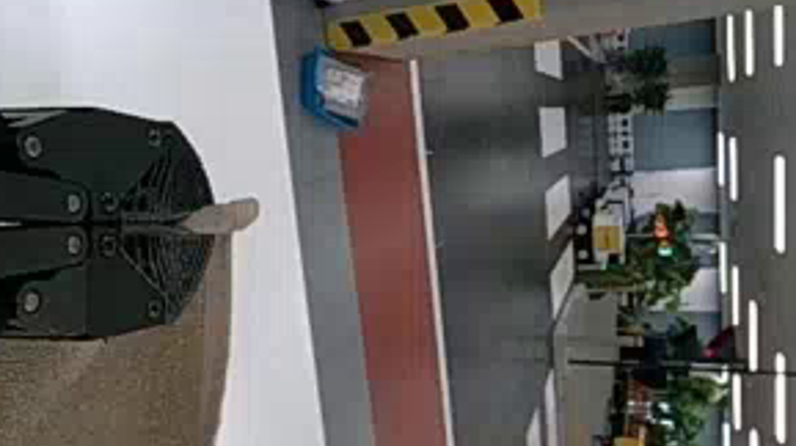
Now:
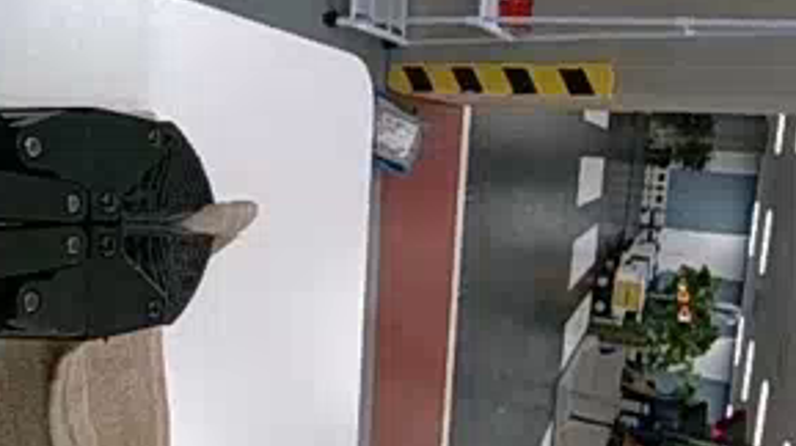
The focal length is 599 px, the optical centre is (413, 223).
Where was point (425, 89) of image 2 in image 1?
[365, 42]
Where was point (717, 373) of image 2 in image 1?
[706, 304]
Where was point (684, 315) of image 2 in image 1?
[664, 249]
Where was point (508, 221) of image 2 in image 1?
[472, 177]
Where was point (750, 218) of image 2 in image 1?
[715, 150]
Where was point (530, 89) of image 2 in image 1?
[462, 24]
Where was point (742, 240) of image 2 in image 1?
[711, 172]
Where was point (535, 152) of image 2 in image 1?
[491, 106]
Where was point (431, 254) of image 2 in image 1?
[400, 209]
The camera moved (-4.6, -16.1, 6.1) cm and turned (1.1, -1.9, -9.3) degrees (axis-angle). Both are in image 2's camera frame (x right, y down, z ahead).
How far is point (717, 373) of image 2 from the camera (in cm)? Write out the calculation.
Match in image 1: (706, 304)
Lens distortion: small
Without the rotation = (706, 304) rotated by (-1.1, 1.9, 9.3) degrees = (714, 366)
Shift in y = 366 - 373 = -7 px, too small to triangulate
Depth by eye ≈ 1196.4 cm
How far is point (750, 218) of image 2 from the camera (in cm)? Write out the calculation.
Match in image 1: (715, 150)
Lens distortion: small
Without the rotation = (715, 150) rotated by (-1.1, 1.9, 9.3) degrees = (747, 213)
Shift in y = 213 - 218 = -5 px, too small to triangulate
Depth by eye ≈ 1217.9 cm
